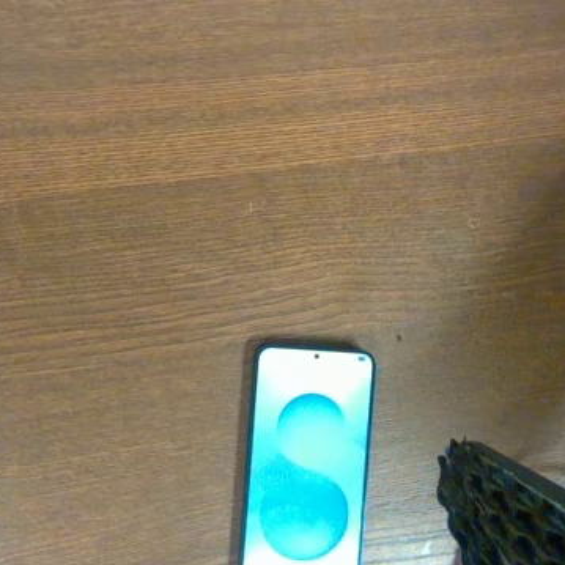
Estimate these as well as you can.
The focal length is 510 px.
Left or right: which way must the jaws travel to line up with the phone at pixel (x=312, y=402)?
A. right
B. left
A.
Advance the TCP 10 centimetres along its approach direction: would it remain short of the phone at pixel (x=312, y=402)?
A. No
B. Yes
B.
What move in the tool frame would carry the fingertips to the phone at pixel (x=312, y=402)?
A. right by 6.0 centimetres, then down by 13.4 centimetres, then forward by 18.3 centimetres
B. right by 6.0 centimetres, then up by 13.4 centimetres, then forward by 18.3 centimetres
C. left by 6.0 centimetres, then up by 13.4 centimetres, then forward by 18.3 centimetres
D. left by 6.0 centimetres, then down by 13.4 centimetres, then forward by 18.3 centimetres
A.
